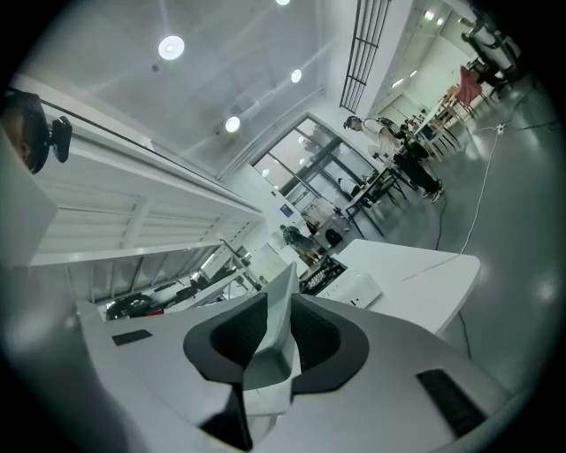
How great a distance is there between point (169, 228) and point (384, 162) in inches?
243.32

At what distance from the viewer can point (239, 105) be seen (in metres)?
3.62

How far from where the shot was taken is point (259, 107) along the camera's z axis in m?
3.90

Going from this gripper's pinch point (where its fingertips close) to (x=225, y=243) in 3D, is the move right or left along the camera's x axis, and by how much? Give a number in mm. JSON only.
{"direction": "left", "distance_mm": 711}

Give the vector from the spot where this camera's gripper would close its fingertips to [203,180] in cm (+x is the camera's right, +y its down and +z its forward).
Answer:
(-132.3, -84.3, 191.6)

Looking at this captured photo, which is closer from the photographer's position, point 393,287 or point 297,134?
point 393,287

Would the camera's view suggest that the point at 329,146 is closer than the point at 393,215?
No

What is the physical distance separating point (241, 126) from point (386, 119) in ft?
15.45

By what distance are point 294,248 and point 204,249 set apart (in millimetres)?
3165

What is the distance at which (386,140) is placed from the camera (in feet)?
4.32

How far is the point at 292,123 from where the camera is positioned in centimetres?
481.1

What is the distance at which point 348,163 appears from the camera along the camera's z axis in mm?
4639

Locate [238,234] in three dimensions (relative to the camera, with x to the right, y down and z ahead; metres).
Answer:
(-1.665, 0.321, 4.945)

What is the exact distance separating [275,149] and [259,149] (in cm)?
71.5

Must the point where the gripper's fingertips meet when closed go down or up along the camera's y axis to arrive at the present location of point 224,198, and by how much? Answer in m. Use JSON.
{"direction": "up", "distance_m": 0.631}

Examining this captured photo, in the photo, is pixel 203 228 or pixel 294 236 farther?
pixel 294 236

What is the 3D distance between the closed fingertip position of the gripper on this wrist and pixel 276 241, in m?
4.50

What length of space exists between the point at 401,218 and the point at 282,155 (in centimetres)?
478.9

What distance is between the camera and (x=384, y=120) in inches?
51.13

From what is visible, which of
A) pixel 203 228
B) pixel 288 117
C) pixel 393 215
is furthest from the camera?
pixel 288 117

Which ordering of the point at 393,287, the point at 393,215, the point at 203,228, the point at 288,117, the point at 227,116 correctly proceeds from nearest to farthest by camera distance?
the point at 393,287, the point at 393,215, the point at 203,228, the point at 227,116, the point at 288,117

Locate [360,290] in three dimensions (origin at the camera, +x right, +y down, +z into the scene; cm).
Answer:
(19.0, 15.6, 28.1)

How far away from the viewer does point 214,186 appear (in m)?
2.31

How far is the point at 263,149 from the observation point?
497.7cm

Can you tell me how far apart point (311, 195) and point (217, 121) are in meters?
4.32

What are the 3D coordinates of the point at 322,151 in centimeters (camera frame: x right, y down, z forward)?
(161.3, -300.1, 485.0)

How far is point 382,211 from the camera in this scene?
105.11 inches
